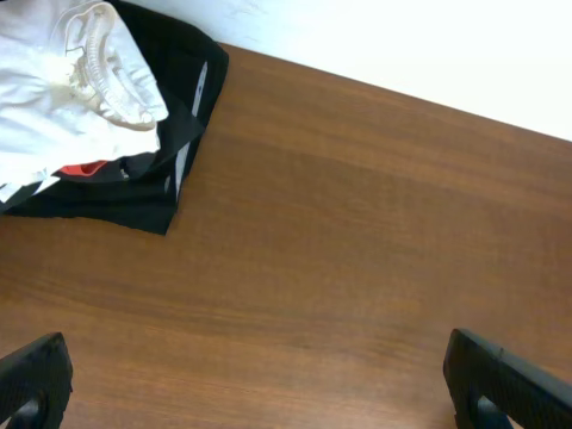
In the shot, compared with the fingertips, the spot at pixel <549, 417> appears lower.
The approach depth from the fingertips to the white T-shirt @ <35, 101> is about 0.333 m.
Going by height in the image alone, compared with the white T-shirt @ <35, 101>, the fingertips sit lower.
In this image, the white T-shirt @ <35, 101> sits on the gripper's left.
